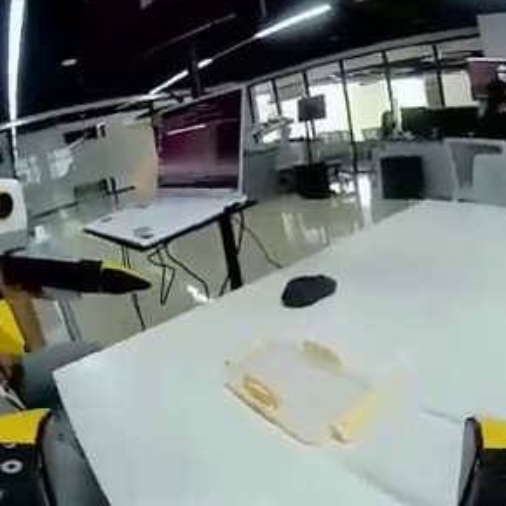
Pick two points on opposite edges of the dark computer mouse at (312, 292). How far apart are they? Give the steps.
Actual size ≈ 8.9 cm
Edge pixels: (283, 292), (334, 292)
Size in pixels = 334 - 283 = 51 px
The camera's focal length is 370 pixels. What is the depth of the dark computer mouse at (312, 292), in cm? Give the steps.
Distance = focal length · actual size / size in pixels = 370 · 8.9 / 51 = 64.6 cm
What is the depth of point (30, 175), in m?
4.481
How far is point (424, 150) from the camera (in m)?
4.057
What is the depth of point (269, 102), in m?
5.409
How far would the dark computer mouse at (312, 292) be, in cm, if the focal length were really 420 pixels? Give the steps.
Distance = focal length · actual size / size in pixels = 420 · 8.9 / 51 = 73.3 cm
